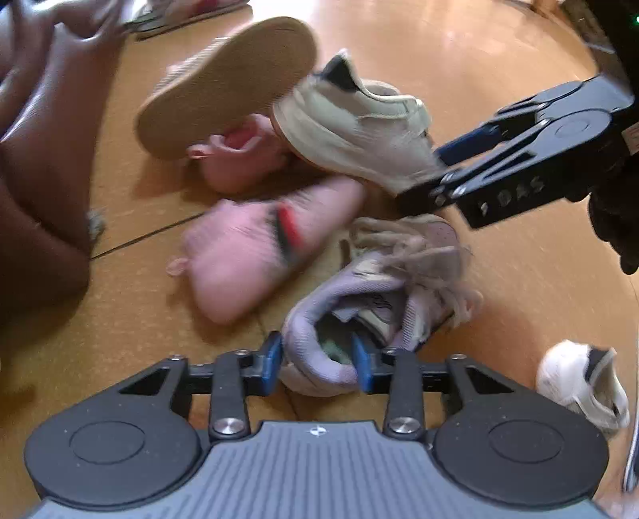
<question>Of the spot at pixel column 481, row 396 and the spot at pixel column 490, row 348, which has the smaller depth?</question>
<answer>the spot at pixel column 481, row 396</answer>
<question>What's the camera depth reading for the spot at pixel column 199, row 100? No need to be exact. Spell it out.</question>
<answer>eighteen centimetres</answer>
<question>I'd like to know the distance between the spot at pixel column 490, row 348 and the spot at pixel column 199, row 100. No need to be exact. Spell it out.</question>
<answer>thirty centimetres</answer>
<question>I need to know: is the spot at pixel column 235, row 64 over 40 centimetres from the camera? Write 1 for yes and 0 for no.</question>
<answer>0</answer>
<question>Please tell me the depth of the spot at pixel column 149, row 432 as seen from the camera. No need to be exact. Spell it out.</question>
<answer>five centimetres</answer>
